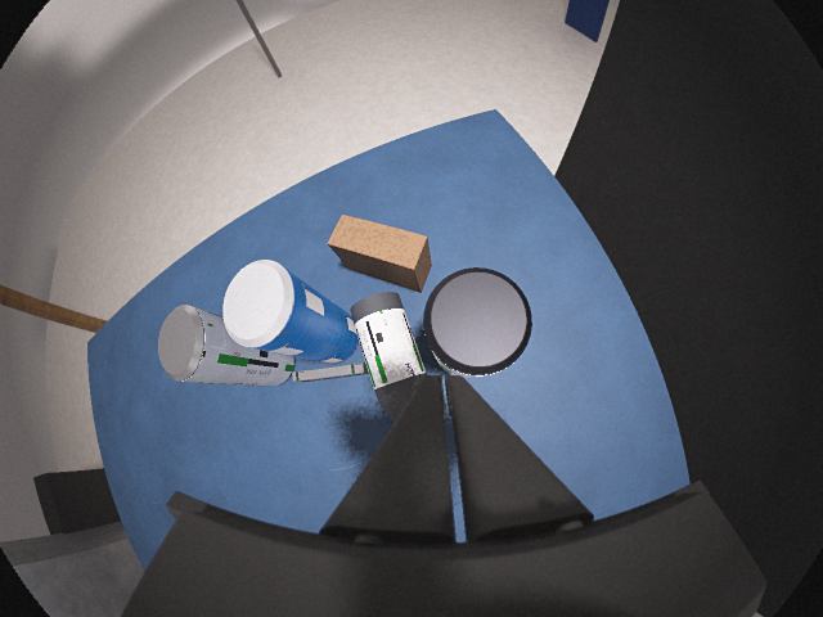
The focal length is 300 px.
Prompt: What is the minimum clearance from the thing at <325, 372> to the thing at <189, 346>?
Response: 0.010m

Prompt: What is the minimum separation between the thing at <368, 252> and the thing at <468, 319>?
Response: 0.039m

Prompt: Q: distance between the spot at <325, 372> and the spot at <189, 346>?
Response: 0.123m

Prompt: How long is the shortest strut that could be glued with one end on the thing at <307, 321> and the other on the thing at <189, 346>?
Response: 0.019m

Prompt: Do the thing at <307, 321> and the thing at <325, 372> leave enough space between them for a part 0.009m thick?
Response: No

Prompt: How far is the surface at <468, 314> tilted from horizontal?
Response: 0°

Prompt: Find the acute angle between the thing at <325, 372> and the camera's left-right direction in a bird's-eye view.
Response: 9°

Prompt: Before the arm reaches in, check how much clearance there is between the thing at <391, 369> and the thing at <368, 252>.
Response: 0.013m

